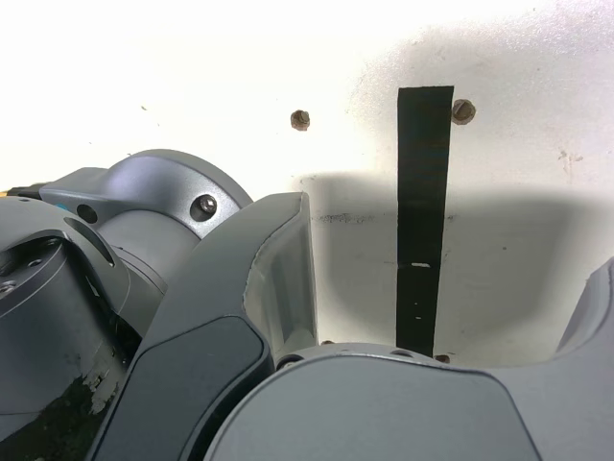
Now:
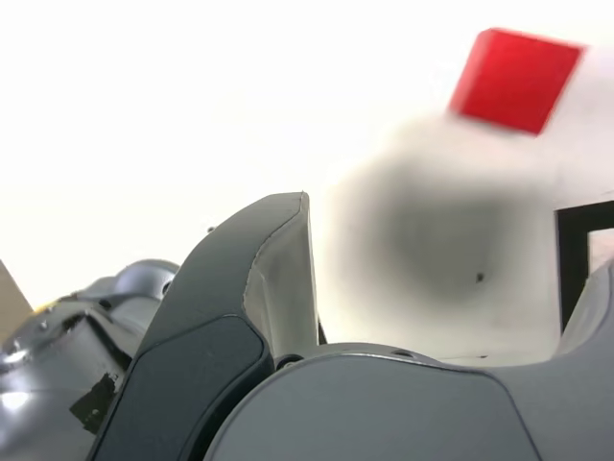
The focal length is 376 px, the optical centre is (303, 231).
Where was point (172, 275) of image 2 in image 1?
[209, 183]
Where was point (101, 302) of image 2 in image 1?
[80, 209]
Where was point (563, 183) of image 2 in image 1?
out of view
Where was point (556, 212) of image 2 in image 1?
out of view
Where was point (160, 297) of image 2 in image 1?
[184, 217]
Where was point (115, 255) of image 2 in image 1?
[111, 133]
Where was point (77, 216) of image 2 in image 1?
[48, 46]
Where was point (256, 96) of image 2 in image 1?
out of view
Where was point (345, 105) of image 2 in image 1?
out of view
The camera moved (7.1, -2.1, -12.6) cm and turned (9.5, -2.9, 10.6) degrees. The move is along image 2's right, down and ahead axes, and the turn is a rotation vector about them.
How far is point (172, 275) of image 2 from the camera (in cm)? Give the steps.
Same point in image 1: (209, 183)
Lens distortion: small
Corrected for the turn = (209, 183) rotated by (-9.5, 2.9, -10.6) degrees = (228, 262)
Parallax in x = 228 − 172 = 56 px
Pixels from centre = 228 − 303 = -75 px
Depth = (focal length × move right − pixels from centre × move ahead) ÷ parallax = (376 × 7.1 − (-75) × (-12.6)) ÷ 56 = (2669.6 − 945) ÷ 56 = 1724.6 ÷ 56 = 30.8 cm
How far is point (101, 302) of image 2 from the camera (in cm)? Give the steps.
Same point in image 1: (80, 209)
Lens distortion: small
Corrected for the turn = (80, 209) rotated by (-9.5, 2.9, -10.6) degrees = (108, 310)
Parallax in y = 310 − 302 = 8 px, too small to triangulate
Depth ≈ 30.7 cm
